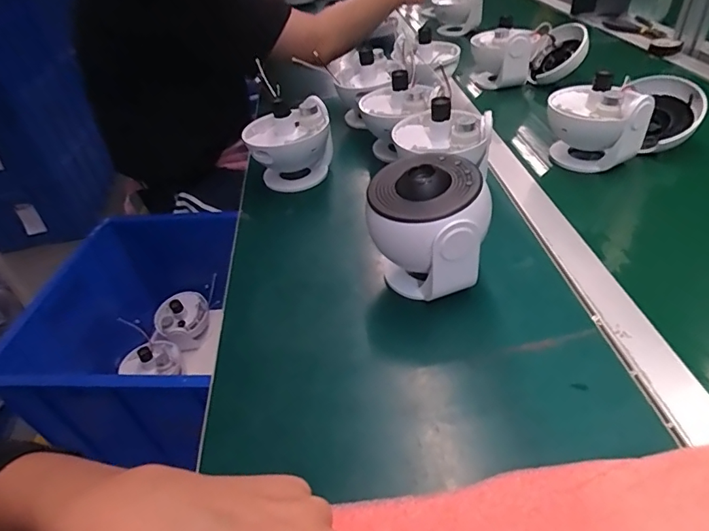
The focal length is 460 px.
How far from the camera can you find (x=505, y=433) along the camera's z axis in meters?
0.35

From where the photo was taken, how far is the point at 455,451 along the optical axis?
354mm

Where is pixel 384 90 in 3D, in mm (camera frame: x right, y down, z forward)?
(44, -257, 680)

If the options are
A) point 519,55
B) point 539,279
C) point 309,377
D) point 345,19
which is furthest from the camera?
point 345,19

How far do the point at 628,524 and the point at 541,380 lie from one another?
4.63 inches

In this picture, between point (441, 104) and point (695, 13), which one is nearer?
point (441, 104)

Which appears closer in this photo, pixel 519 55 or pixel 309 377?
pixel 309 377

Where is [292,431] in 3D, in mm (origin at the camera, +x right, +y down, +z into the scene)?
(-51, 138, 384)

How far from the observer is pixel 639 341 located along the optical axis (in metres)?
0.39

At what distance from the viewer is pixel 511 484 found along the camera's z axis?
12.10 inches

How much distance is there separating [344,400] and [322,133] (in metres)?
0.36

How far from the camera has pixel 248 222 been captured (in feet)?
1.97

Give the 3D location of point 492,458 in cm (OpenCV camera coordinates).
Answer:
(10.3, 14.4, 34.4)

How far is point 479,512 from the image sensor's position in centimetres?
29.7

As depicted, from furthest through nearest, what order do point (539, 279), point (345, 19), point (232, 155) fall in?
point (232, 155) > point (345, 19) > point (539, 279)

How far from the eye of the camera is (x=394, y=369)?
0.42 meters

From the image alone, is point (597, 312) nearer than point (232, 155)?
Yes

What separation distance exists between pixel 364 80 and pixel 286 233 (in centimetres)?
32.8

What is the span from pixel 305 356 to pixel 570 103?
0.47 metres

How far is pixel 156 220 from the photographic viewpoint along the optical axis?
0.96 meters

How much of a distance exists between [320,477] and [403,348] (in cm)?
13.3

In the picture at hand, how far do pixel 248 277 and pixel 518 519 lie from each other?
1.132 ft

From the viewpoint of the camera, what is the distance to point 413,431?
0.37 metres
